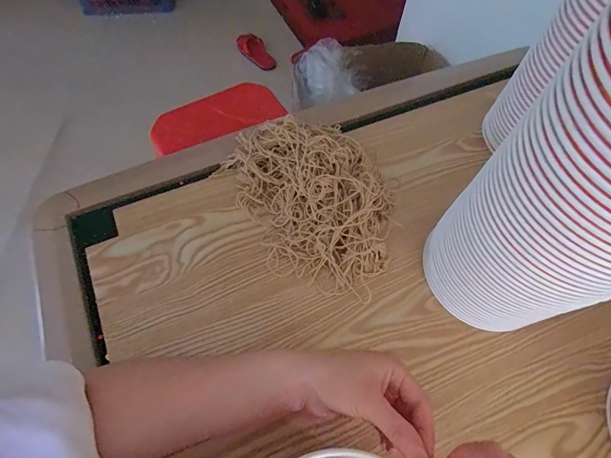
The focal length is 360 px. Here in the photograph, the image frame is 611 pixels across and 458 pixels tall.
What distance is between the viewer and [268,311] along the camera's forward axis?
0.44 metres

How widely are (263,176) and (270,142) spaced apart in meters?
0.04

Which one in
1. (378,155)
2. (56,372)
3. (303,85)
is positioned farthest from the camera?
(303,85)

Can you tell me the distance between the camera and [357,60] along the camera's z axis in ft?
3.15

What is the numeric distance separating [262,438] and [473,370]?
25.0 cm

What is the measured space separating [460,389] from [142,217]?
1.486ft

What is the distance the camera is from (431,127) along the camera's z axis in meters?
0.57

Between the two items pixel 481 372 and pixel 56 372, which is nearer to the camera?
pixel 56 372

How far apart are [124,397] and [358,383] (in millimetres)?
207

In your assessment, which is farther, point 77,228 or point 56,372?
point 77,228

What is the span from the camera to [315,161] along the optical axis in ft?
1.52

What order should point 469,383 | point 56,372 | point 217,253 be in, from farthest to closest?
point 217,253 > point 469,383 > point 56,372

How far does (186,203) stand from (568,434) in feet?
1.77

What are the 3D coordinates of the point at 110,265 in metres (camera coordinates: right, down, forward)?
(-0.244, 0.045, 0.462)

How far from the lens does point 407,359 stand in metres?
0.41

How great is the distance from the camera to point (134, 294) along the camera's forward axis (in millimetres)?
446

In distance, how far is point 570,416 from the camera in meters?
0.39

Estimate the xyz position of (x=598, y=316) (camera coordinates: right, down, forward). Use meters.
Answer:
(0.374, 0.112, 0.437)

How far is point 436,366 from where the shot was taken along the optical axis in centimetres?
41.1

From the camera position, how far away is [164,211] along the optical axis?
0.50 metres

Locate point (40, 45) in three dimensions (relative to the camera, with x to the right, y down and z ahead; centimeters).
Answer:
(-24.9, -17.4, 35.2)

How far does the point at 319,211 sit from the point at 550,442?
367 millimetres

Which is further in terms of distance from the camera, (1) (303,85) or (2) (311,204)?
(1) (303,85)
